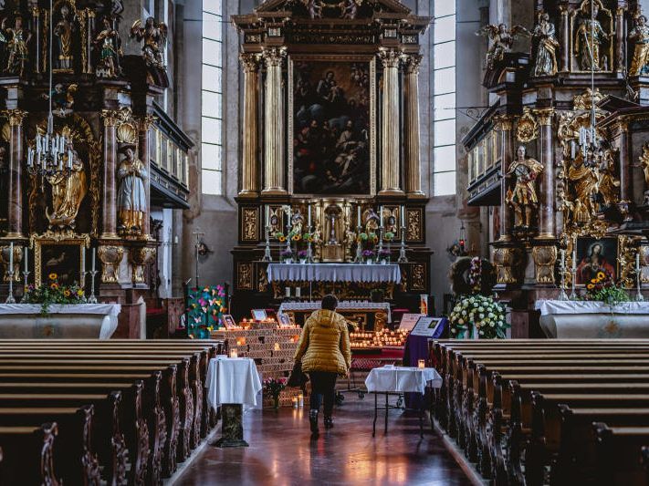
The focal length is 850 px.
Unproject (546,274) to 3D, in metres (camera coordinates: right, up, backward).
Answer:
(4.58, -0.66, -17.45)

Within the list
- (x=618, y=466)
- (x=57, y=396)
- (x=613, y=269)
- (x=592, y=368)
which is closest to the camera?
(x=618, y=466)

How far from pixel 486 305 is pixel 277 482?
693 centimetres

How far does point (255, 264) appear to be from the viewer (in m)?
24.1

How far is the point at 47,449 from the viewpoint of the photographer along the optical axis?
417 cm

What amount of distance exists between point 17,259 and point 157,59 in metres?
5.34

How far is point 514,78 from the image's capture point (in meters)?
18.4

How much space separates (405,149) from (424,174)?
312 cm

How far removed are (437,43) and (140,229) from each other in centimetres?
1460

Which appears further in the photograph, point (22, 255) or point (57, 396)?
point (22, 255)

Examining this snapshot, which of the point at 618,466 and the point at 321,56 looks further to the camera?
the point at 321,56

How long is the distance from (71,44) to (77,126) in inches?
68.7

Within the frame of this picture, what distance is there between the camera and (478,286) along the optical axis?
21.2 m

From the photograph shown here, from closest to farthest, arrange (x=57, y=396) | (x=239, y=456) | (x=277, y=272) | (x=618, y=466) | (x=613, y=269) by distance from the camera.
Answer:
(x=618, y=466) < (x=57, y=396) < (x=239, y=456) < (x=613, y=269) < (x=277, y=272)

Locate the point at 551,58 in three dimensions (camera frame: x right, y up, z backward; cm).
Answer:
(482, 391, -1791)

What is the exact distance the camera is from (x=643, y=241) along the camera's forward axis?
639 inches

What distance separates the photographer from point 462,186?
27234mm

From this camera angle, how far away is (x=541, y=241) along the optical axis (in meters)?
17.5

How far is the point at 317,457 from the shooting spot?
898 centimetres

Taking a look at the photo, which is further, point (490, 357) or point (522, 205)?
point (522, 205)

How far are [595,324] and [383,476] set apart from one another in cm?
859

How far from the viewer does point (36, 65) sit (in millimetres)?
17875

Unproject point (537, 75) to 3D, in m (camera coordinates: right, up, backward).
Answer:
(4.51, 3.56, -17.92)
